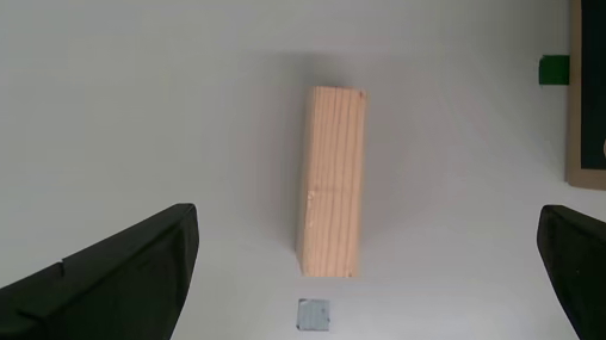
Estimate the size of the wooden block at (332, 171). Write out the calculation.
True size ~ 12.1 cm
Edges: (326, 276), (338, 89)
Size in the image = sqrt((338 - 326)**2 + (276 - 89)**2) = 187 px
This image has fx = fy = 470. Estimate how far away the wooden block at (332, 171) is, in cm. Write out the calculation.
Depth = focal length * true size / size in the image = 470 * 12.1 / 187 = 30.4 cm
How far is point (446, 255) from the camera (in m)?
0.375
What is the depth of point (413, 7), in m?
0.371
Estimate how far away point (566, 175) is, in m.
0.385
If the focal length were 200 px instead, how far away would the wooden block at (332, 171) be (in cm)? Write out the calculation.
Depth = focal length * true size / size in the image = 200 * 12.1 / 187 = 12.9 cm
